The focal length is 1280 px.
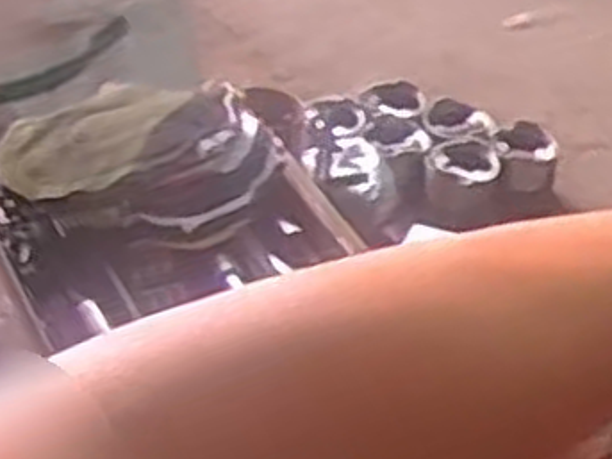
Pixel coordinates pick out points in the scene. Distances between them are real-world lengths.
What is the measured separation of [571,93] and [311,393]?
5.553 ft

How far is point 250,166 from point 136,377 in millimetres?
634

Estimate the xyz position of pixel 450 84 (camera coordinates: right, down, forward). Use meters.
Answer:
(0.228, -0.229, 2.013)

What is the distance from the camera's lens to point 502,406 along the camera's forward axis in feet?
1.17

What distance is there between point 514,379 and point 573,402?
21 millimetres

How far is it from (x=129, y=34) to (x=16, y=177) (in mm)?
384

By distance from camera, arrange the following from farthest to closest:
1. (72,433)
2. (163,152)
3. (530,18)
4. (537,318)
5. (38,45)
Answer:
(530,18)
(38,45)
(163,152)
(537,318)
(72,433)

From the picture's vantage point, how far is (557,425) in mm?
366

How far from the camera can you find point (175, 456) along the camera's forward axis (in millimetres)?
306

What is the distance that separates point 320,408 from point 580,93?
5.600ft

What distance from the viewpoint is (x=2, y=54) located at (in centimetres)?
123.4

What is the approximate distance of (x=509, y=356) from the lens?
14.10 inches

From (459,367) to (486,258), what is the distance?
0.112 ft

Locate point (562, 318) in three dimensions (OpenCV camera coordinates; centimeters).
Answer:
(7.4, 2.6, 36.6)

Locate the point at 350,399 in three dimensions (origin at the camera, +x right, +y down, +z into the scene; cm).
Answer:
(1.2, 4.4, 33.6)

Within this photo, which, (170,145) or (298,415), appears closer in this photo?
(298,415)

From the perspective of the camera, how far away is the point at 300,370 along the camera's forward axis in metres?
0.33

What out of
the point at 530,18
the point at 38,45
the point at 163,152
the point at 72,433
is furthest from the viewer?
the point at 530,18

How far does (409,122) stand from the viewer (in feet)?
5.45

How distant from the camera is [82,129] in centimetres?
94.2

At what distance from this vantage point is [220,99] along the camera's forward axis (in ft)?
3.10

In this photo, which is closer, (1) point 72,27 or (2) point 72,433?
(2) point 72,433

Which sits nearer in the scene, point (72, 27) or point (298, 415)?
point (298, 415)
